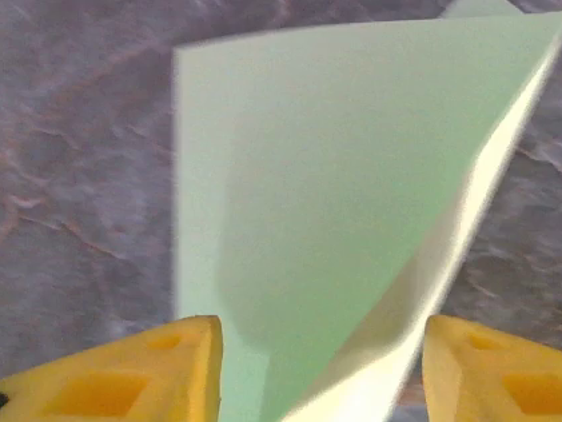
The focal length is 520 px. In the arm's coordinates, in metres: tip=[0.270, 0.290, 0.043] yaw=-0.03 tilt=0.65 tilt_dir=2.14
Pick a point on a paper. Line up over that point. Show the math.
Paper: pixel (334, 190)
Spot straight below the gripper: (369, 310)
Error right in the image ≈ -0.008 m
Error up in the image ≈ 0.026 m
Image right, in the arm's axes = (cos(yaw), sin(yaw)) = (cos(-0.03), sin(-0.03)) = (1.000, -0.030)
Image up, in the arm's axes = (-sin(yaw), cos(yaw)) = (0.030, 1.000)
Move = error right × image right + error up × image up = -0.008 × (1.000, -0.030) + 0.026 × (0.030, 1.000) = (-0.007, 0.026) m
Goal = tip + move = (0.270, 0.290) + (-0.007, 0.026) = (0.263, 0.316) m
Distance to move = √((-0.007)² + 0.026²) = 0.027 m
Already lined up (within 0.02 m)? 0.027 ≥ 0.02, so no
